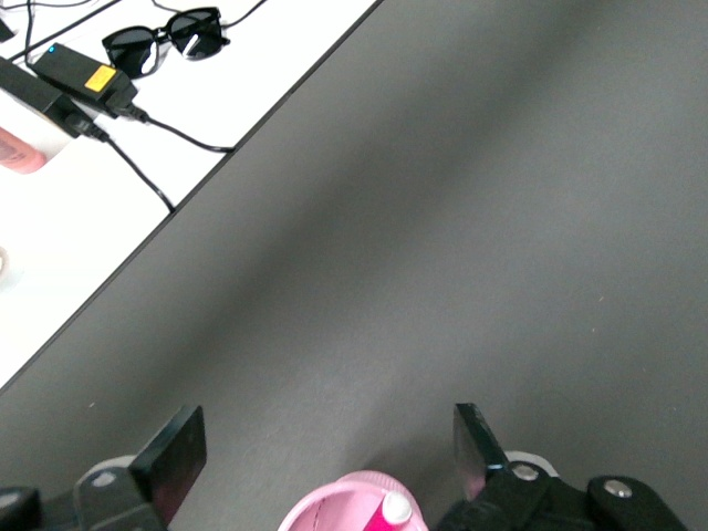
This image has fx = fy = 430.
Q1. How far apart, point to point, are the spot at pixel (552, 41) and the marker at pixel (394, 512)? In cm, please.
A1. 46.2

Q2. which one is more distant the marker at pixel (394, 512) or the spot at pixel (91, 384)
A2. spot at pixel (91, 384)

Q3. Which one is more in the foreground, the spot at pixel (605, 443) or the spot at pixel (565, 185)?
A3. spot at pixel (605, 443)

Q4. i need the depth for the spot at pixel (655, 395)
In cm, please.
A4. 31.5

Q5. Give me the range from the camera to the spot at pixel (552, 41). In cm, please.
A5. 43.9

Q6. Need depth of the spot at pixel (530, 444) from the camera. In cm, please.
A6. 31.2

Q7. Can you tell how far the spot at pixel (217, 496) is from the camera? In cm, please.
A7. 32.0

